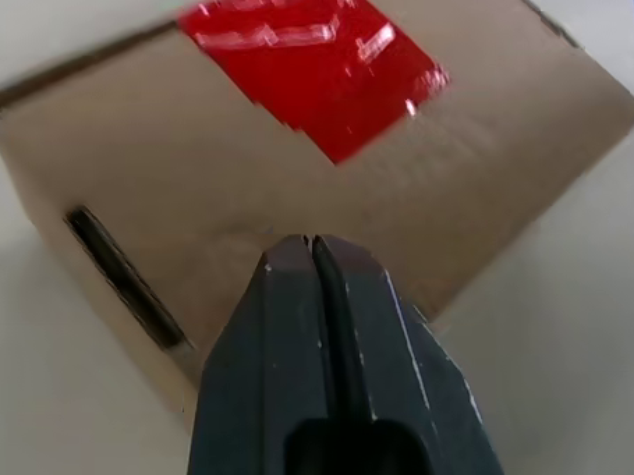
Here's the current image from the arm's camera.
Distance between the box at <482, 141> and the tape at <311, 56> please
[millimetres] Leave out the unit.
45
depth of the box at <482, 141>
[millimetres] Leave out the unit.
130
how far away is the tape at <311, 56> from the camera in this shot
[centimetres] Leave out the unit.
12.9
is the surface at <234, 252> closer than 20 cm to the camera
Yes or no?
Yes.
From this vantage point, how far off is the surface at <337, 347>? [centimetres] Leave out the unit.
6.6
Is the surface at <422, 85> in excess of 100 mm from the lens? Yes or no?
Yes.
